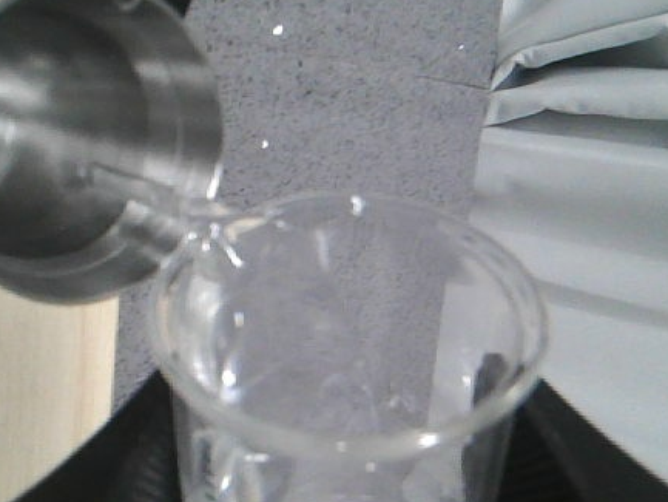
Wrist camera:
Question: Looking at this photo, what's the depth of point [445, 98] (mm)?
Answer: 516

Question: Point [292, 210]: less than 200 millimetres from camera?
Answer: Yes

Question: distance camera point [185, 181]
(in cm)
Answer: 12.7

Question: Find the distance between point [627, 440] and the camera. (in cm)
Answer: 53.0

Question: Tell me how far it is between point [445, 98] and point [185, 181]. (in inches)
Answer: 16.2

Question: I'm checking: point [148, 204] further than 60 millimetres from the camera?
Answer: Yes

